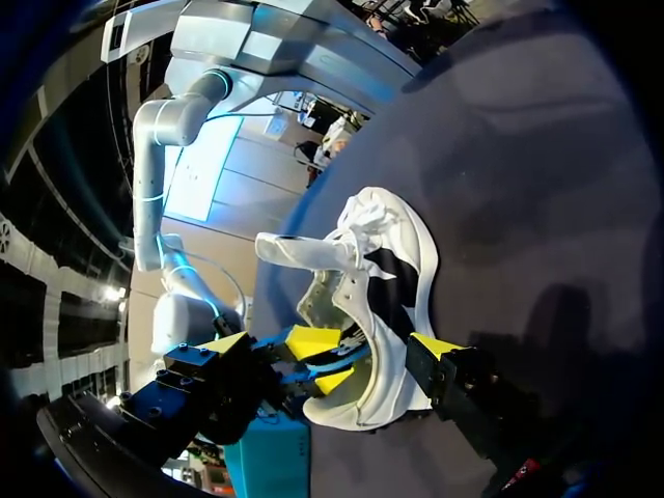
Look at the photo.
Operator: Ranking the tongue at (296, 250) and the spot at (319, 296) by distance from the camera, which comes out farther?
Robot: the spot at (319, 296)
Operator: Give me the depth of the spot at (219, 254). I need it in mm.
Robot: 2030 millimetres
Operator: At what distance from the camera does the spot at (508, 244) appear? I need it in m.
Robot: 0.150 metres
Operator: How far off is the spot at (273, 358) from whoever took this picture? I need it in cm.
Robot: 17.1 centimetres
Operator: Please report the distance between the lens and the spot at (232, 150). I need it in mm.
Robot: 2360 millimetres
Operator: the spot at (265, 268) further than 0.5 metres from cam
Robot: yes
